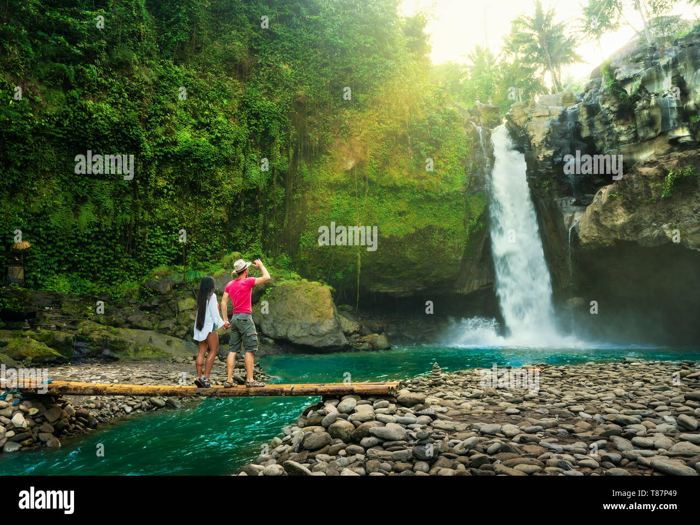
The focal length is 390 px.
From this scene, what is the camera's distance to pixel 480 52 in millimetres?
42120

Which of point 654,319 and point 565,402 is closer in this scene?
point 565,402

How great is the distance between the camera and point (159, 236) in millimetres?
16918

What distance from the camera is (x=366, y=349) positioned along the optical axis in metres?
18.7

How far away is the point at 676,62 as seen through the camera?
1443 centimetres

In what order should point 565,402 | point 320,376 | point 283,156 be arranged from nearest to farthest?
point 565,402 < point 320,376 < point 283,156

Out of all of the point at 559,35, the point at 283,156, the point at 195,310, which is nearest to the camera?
the point at 195,310

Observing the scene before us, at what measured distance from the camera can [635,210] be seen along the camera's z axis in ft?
49.3

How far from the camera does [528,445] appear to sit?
174 inches

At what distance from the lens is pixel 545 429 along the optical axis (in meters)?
5.02

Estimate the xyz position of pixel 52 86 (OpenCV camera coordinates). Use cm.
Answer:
(-1199, -707, 1546)

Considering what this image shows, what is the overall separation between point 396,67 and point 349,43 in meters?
2.99

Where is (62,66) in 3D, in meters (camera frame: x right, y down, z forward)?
(-11.65, -7.95, 15.55)

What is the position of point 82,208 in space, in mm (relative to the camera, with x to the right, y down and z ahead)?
(-10885, -2209, 15629)

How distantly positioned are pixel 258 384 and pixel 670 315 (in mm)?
20228

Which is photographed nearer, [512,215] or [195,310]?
[195,310]

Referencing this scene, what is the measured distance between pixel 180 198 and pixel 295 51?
1058 cm

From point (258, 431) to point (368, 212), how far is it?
1489 centimetres

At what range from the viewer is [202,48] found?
19595 mm

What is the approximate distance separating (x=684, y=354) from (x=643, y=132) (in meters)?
8.67

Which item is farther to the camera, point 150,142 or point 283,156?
point 283,156

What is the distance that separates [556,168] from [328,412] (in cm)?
1772

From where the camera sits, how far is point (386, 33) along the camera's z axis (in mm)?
21904
